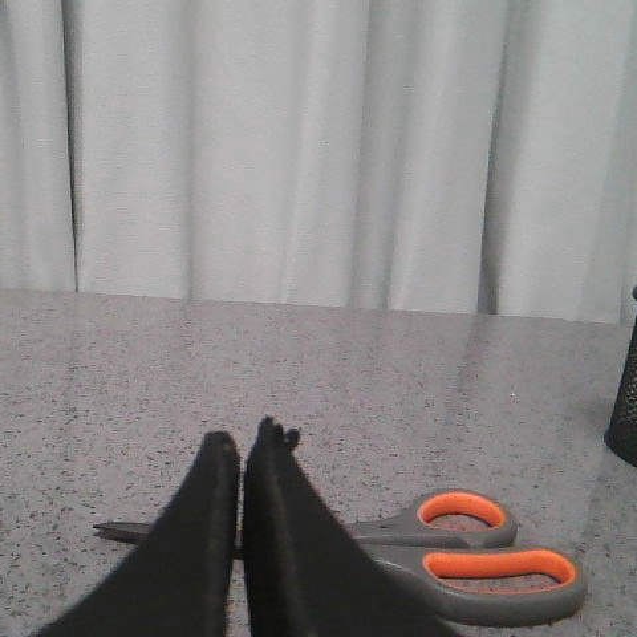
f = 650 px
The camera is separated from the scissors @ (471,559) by 11 in.
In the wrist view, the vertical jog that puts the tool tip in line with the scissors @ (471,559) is 5 in down.
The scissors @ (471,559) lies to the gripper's right.
